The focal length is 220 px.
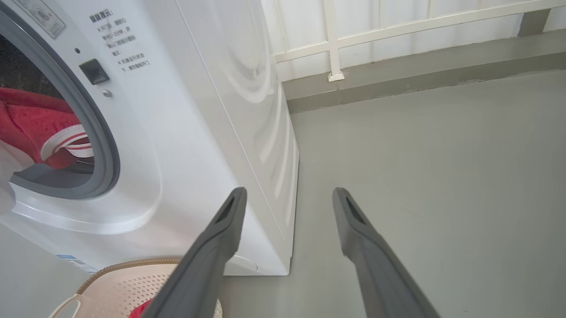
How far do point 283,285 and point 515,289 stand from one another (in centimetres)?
44.3

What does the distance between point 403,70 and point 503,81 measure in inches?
15.73

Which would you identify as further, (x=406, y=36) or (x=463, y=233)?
(x=406, y=36)

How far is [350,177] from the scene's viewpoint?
0.683 meters

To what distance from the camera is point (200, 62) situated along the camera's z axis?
22.8 centimetres

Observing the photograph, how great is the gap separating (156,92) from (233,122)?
10.1 cm

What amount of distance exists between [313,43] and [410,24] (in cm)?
43.1

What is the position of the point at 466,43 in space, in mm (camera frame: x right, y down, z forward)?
(926, -671, 1044)

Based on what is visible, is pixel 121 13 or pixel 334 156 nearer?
pixel 121 13

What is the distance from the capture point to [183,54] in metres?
0.202

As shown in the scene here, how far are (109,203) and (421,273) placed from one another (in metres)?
0.611

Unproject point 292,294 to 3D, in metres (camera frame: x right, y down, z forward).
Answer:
(0.021, 0.258, 0.469)

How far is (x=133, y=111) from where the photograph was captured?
0.794 feet

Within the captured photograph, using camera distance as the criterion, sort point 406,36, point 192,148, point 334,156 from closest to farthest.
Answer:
point 192,148, point 334,156, point 406,36

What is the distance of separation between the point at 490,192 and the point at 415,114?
0.424m

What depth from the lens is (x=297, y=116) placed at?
3.508 feet

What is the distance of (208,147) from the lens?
0.245 m

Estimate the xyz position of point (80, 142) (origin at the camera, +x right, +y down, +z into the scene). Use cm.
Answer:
(-32.1, -5.3, 33.4)

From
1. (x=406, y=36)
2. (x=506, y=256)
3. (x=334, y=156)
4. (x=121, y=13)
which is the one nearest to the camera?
(x=121, y=13)

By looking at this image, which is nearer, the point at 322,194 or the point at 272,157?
the point at 272,157

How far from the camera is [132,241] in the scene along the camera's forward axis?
16.72 inches

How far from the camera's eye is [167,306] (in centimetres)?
6.1

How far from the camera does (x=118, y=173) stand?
0.327 metres
